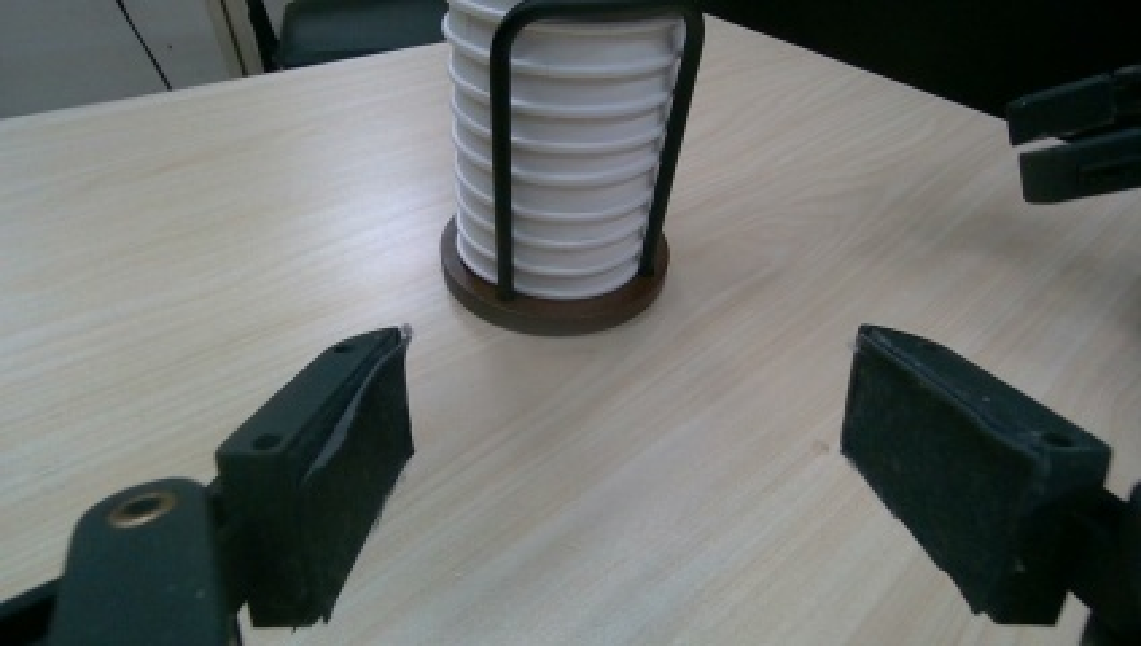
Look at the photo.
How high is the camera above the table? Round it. Around 18 cm
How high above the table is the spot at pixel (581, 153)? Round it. Around 8 cm
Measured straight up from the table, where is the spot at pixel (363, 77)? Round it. Around 0 cm
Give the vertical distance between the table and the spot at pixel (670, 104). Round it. Around 9 cm
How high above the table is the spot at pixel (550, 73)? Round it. Around 11 cm
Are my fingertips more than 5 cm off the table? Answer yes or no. Yes
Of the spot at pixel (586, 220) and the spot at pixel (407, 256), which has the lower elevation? The spot at pixel (407, 256)
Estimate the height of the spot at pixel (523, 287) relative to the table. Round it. Around 2 cm
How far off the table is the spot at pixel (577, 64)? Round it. Around 11 cm
